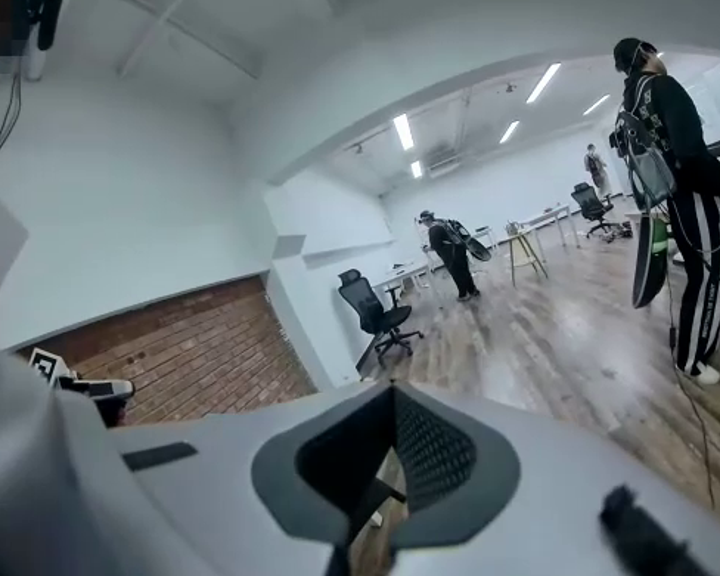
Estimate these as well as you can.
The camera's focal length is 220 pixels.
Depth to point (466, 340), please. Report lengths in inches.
About 84.4 in.
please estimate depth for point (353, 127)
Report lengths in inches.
Looks like 57.3 in.
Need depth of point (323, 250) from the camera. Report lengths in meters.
It's 2.718 m away.
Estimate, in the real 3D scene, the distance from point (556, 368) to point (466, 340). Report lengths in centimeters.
Around 103.7 cm, point to point.
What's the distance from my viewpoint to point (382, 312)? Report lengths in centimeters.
The depth is 292.3 cm.
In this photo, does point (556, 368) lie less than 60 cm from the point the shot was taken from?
no
